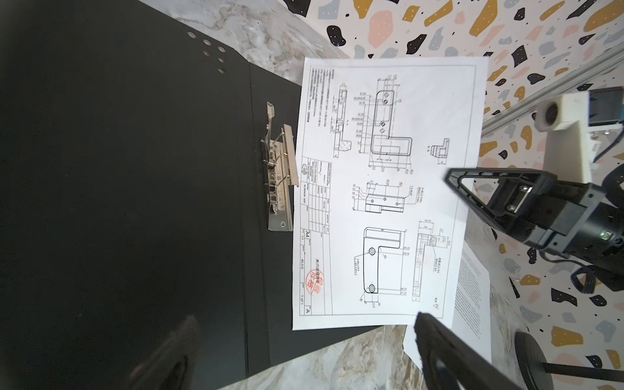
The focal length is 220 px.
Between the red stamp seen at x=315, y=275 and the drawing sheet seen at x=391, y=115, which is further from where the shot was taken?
The drawing sheet is deeper.
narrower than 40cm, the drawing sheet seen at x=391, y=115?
Yes
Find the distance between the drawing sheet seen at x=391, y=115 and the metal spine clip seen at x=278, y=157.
My estimate is 14.2cm.
